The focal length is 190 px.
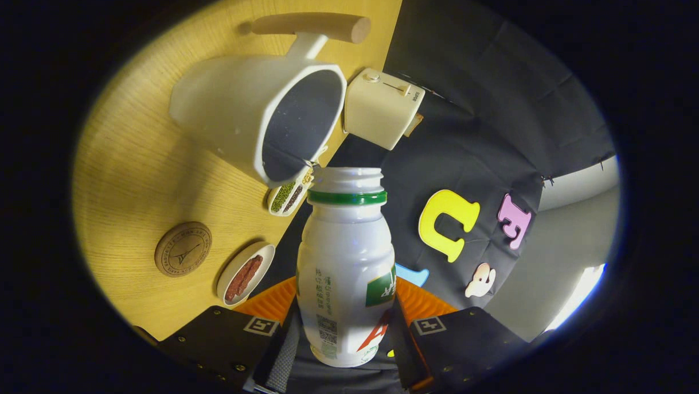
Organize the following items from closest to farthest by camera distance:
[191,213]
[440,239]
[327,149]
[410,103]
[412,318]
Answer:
[412,318] → [191,213] → [410,103] → [327,149] → [440,239]

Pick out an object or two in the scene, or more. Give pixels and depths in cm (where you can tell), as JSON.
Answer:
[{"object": "wooden table", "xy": [143, 177]}, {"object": "white cup", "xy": [263, 119], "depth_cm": 5.8}]

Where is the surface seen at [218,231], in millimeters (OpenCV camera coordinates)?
(-192, 56, 224)

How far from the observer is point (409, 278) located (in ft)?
2.369

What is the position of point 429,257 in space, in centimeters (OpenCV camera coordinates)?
(36.1, 30.6, 74.9)

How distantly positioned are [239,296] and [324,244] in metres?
0.430

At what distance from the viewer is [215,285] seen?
0.271 meters

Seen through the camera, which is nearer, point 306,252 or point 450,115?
point 306,252

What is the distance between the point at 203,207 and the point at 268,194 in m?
0.162

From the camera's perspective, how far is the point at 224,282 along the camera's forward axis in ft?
0.841

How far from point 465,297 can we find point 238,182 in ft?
3.801

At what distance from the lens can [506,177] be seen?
0.885 m

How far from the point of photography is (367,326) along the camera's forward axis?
0.081 m

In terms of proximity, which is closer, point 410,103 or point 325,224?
point 325,224

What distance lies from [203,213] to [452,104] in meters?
1.232

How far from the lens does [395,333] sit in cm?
7.5

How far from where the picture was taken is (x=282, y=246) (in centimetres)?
67.4

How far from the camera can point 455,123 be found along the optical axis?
869 millimetres
